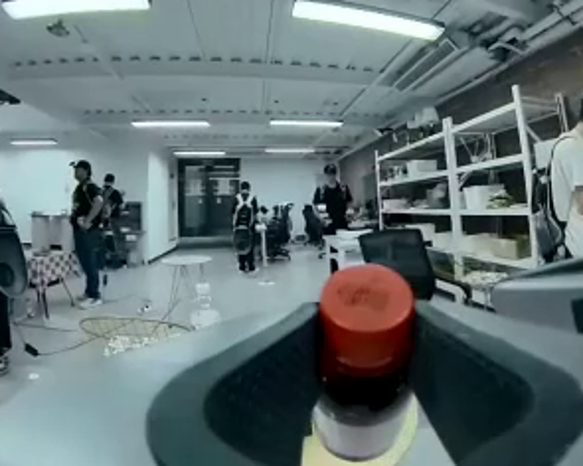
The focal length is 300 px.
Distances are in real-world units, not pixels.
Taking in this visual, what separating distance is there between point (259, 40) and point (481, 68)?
2.606 metres

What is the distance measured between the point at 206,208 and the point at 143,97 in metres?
2.465

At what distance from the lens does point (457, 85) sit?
316.8 cm

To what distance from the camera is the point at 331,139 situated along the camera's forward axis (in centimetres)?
513.7

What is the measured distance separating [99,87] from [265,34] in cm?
286.0

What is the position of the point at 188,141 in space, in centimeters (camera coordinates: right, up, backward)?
(-200.3, 166.7, -551.7)

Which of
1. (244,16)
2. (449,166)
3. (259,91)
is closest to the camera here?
(244,16)

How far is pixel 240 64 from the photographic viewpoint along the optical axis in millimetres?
3323

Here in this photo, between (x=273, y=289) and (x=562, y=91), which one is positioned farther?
(x=273, y=289)

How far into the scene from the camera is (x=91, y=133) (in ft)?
17.533

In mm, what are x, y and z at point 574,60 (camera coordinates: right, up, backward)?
(2455, 1406, -1577)

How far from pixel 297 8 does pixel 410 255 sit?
1.934 m

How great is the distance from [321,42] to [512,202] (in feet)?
8.502

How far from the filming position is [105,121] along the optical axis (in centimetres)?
490.3

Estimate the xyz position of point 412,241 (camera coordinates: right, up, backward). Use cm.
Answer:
(84.7, -8.7, -203.8)

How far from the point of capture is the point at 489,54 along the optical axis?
2182mm

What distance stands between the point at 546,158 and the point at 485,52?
1427 millimetres

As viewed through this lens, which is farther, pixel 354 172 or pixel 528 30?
pixel 354 172

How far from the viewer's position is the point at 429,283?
1931 mm

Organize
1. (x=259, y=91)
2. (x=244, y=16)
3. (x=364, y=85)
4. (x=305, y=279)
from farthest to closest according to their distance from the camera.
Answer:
(x=305, y=279) > (x=259, y=91) > (x=364, y=85) > (x=244, y=16)

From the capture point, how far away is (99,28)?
96.63 inches

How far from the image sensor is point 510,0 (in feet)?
5.182

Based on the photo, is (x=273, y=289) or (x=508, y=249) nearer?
(x=508, y=249)
